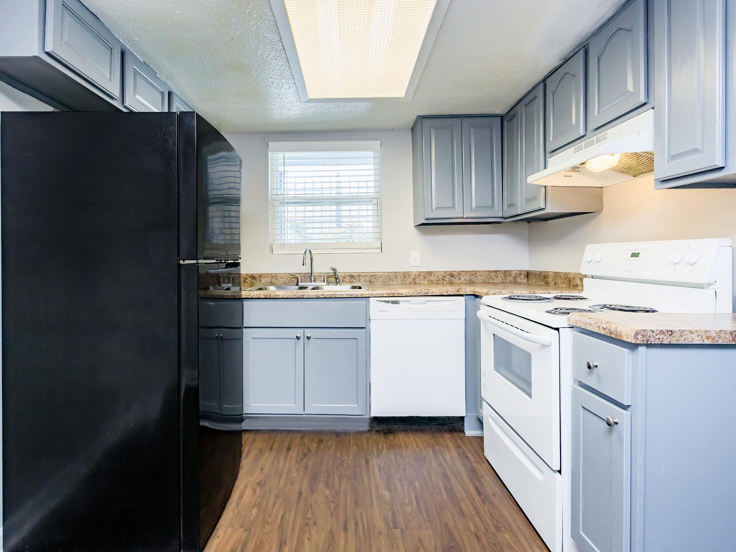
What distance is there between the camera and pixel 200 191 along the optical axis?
144cm

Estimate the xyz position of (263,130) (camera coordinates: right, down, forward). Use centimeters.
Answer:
(-81, -113, 299)

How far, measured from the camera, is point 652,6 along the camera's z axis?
1.38m

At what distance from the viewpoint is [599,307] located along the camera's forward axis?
62.0 inches

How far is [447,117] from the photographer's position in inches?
107

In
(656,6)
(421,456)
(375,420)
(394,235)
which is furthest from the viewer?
(394,235)

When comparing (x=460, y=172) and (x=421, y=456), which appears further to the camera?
(x=460, y=172)

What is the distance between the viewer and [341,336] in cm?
243

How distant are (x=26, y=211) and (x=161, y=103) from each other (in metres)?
1.00

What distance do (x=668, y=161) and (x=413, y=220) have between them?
191cm

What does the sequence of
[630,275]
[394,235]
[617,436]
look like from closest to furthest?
[617,436] → [630,275] → [394,235]

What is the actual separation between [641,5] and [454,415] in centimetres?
223

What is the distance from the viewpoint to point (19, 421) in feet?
4.76

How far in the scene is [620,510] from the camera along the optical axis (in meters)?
1.08

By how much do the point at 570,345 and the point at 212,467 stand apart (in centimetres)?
147

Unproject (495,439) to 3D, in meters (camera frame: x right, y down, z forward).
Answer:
(0.64, 0.83, 1.92)

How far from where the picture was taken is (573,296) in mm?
1928

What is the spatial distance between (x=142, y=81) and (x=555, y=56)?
6.81 ft

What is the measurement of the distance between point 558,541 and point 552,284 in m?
1.70

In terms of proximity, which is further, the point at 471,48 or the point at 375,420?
the point at 375,420

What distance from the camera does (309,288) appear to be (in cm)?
295

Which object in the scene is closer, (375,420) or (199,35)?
(199,35)

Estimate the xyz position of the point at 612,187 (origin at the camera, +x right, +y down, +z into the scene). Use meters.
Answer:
(1.36, -0.49, 2.11)
